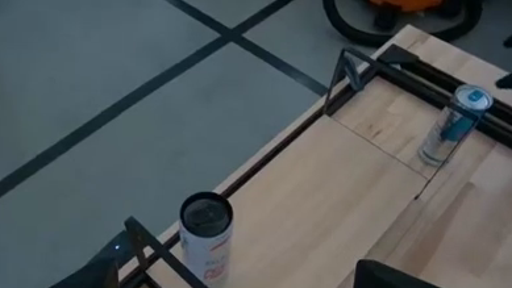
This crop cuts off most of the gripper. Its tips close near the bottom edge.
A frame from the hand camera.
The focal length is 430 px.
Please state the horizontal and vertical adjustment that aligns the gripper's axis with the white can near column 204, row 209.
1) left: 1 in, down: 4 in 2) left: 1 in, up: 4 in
1
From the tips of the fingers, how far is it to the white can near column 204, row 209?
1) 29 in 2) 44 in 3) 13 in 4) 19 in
3
